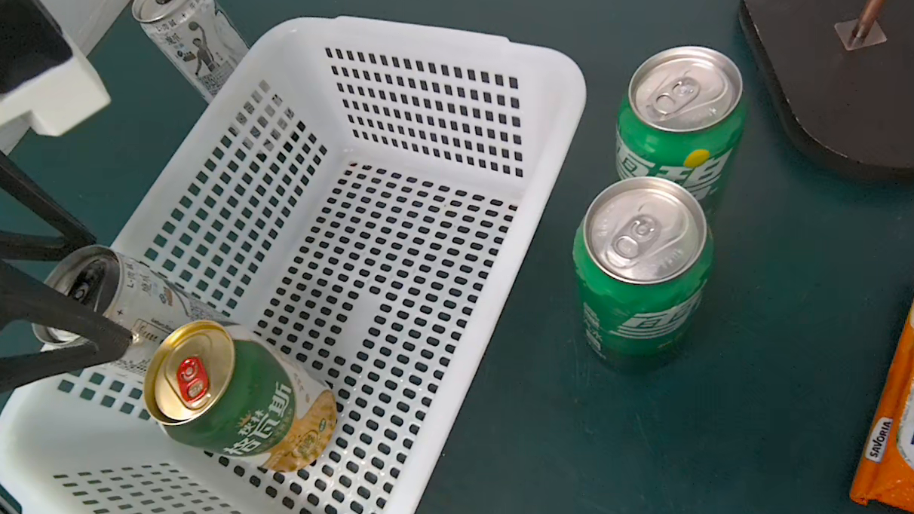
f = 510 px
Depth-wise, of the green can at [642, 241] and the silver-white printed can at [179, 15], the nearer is the green can.
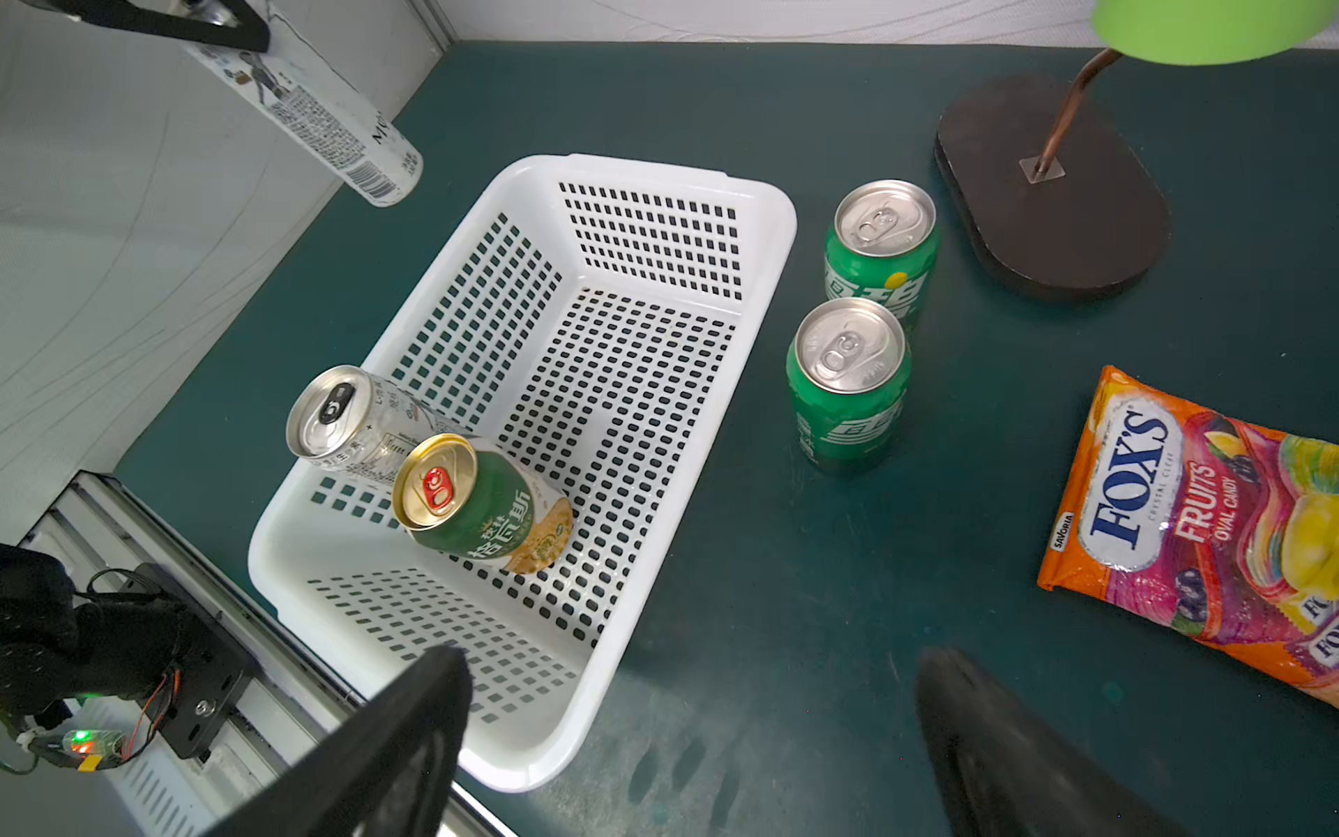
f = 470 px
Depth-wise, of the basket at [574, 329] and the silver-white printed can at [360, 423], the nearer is the silver-white printed can.
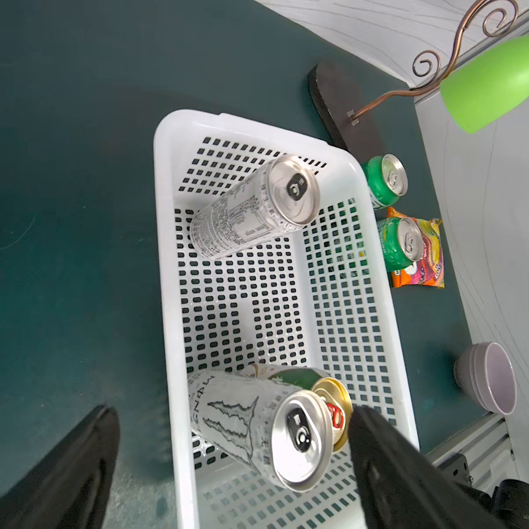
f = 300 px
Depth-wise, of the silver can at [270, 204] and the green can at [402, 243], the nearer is the silver can.
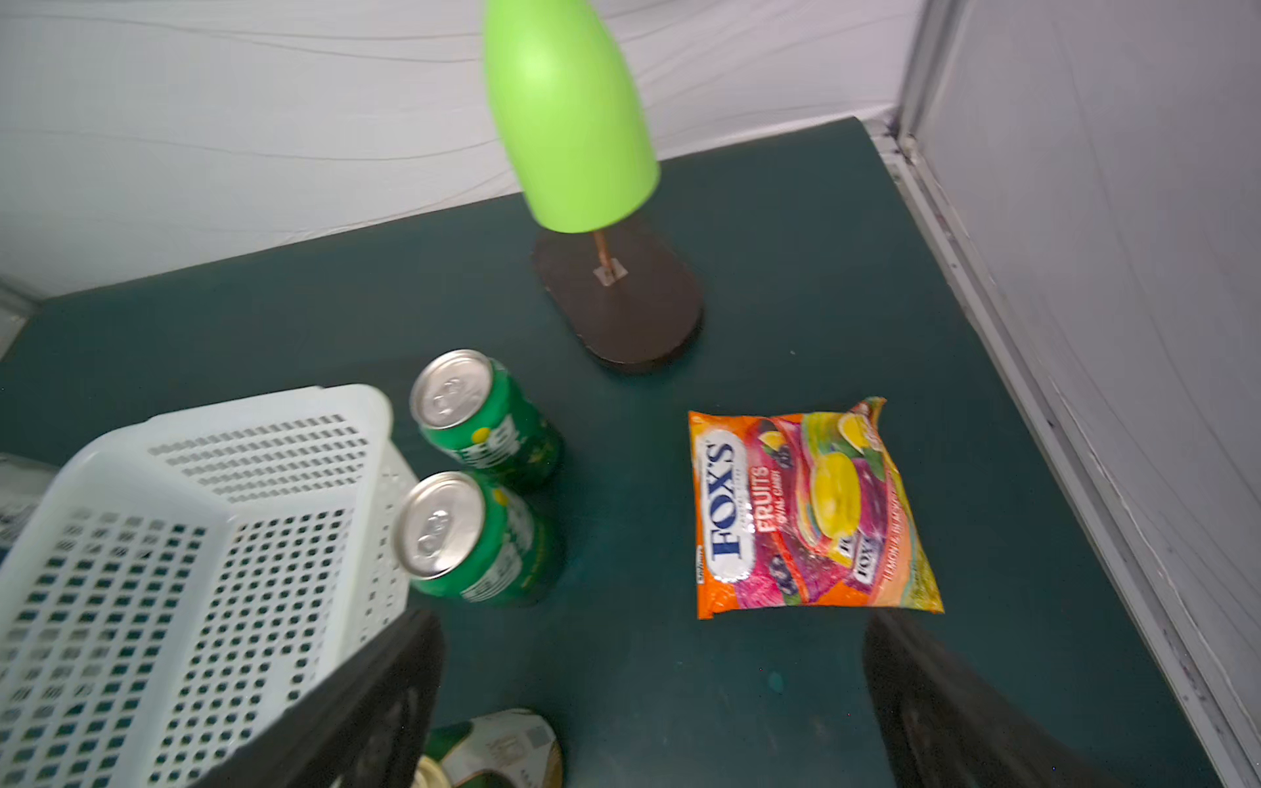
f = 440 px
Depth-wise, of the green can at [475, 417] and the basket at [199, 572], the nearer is the green can.
